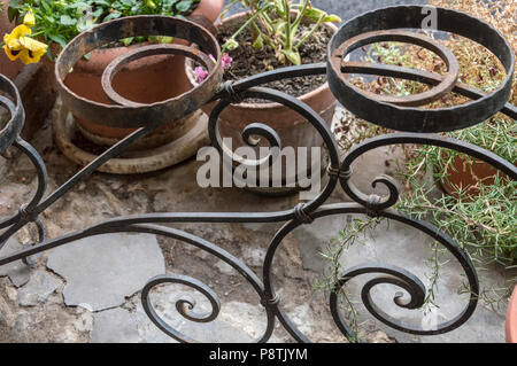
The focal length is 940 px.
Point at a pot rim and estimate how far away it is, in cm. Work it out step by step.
Pixel: (269, 103)
Edge pixels: (186, 59), (328, 86)
Size in pixels = √((328 - 186)² + (86 - 59)²) = 145 px
Real size ≈ 24.1 cm
Depth = focal length × real size / size in pixels = 940 × 24.1 / 145 = 156.2 cm
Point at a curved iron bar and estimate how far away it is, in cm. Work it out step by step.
Pixel: (364, 270)
Edge pixels: (265, 265), (477, 281)
Size in pixels = √((477 - 265)² + (281 - 265)²) = 213 px
Real size ≈ 24.8 cm
Depth = focal length × real size / size in pixels = 940 × 24.8 / 213 = 109.4 cm
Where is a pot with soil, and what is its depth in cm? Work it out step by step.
Pixel: (292, 86)
Edge pixels: (239, 15), (310, 164)
Size in pixels = √((310 - 239)² + (164 - 15)²) = 165 px
Real size ≈ 28.6 cm
Depth = focal length × real size / size in pixels = 940 × 28.6 / 165 = 162.9 cm
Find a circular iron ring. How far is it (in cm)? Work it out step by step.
Pixel: (139, 110)
Edge pixels: (58, 80), (221, 63)
Size in pixels = √((221 - 58)² + (80 - 63)²) = 164 px
Real size ≈ 19.6 cm
Depth = focal length × real size / size in pixels = 940 × 19.6 / 164 = 112.3 cm
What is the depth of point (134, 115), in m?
1.098
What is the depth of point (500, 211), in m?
1.383
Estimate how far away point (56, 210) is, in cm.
166.9
